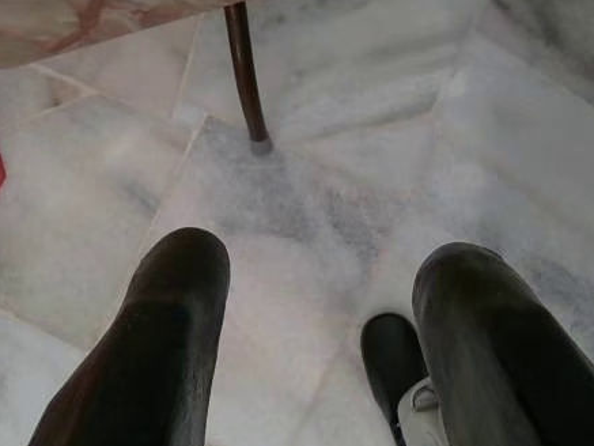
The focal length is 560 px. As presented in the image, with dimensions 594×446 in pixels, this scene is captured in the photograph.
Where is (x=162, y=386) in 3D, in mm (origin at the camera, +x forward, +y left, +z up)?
(61, 15, -18)

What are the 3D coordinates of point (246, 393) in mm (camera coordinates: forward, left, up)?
(644, 60, -202)

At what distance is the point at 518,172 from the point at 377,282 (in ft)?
0.677

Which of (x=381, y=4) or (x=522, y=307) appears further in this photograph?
(x=381, y=4)

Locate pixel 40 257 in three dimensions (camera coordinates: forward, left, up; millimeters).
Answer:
(689, 326, -44)

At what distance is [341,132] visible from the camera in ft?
2.193

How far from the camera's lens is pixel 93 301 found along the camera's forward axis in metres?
0.675

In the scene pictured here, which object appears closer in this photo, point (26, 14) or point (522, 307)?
point (522, 307)

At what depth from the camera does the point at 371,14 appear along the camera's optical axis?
682 millimetres

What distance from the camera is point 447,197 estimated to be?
65.0 cm

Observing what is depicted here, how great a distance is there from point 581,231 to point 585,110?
139 millimetres

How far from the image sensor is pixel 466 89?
26.03 inches

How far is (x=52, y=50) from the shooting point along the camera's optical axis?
44.4 cm

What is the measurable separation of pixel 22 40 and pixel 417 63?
17.08 inches

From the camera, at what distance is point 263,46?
0.690 m

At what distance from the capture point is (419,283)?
0.108m

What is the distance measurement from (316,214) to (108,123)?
28.8cm

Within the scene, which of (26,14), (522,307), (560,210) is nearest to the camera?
(522,307)

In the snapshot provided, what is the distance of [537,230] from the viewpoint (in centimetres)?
63.8

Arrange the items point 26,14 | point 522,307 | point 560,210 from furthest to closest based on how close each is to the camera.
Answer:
point 560,210, point 26,14, point 522,307

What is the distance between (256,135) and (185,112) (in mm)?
111

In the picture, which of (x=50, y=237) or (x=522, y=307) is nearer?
(x=522, y=307)

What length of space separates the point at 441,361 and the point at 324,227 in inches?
22.19
